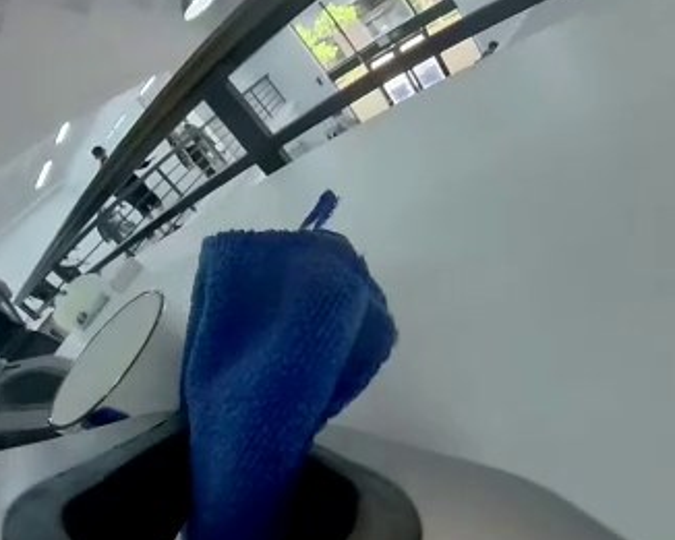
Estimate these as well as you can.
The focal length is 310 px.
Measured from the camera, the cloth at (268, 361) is 0.081 metres away.
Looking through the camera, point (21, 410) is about 0.114 metres away.
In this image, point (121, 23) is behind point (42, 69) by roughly 0.881 metres.
